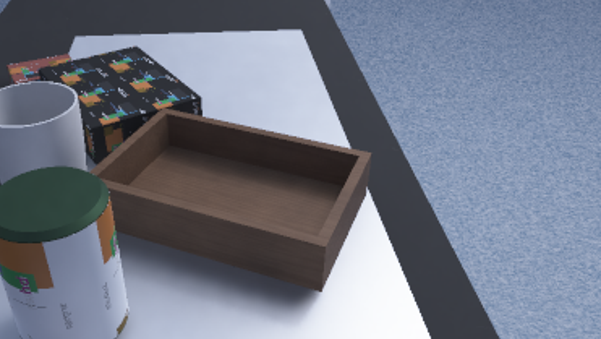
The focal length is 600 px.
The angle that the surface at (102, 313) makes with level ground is 90°.
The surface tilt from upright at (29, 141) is 1°.
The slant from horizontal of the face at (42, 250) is 90°.
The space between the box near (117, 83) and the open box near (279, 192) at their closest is 6 mm.
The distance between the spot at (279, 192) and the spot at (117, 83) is 229 mm.
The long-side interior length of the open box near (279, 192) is 192 mm.
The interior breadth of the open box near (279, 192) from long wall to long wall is 117 mm.
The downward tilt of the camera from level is 34°.
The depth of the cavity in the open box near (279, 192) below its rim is 36 mm.
